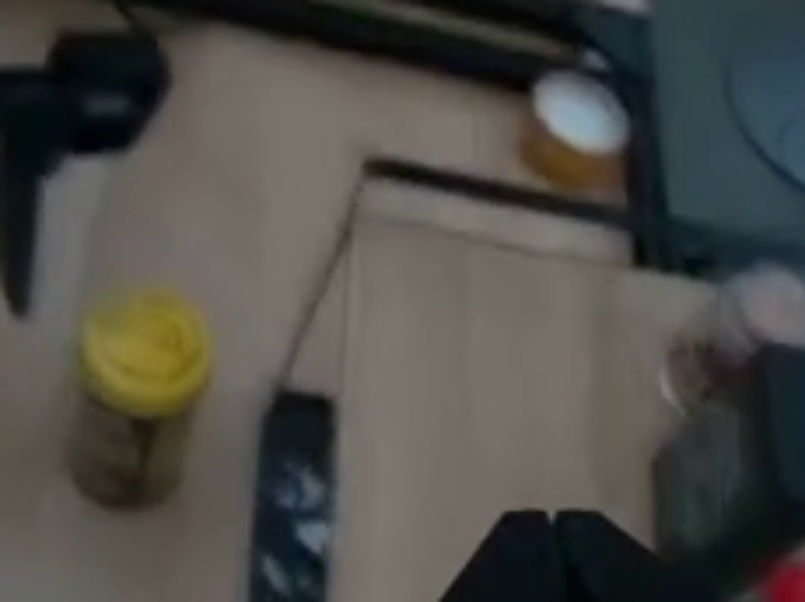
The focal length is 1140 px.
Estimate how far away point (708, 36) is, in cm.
205.3
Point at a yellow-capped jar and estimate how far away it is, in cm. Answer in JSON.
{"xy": [145, 337], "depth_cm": 41.8}
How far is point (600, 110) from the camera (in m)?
0.666
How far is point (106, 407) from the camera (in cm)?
42.4
